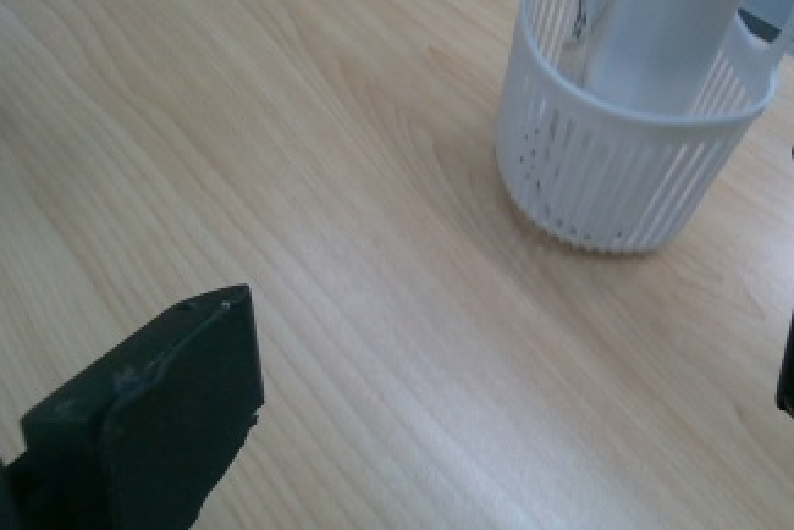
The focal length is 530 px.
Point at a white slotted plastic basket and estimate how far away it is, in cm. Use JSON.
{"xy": [609, 167], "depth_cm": 20.6}
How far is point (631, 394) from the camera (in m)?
0.224
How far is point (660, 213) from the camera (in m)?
0.230
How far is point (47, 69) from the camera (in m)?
0.308
